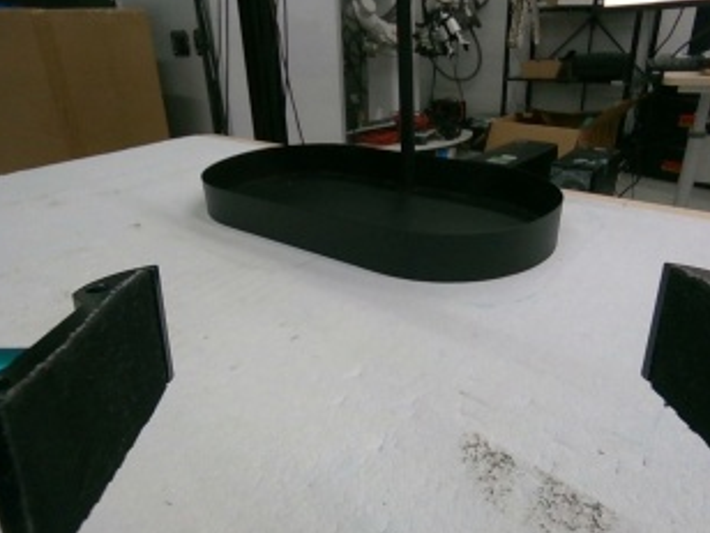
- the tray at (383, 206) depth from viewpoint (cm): 40.6
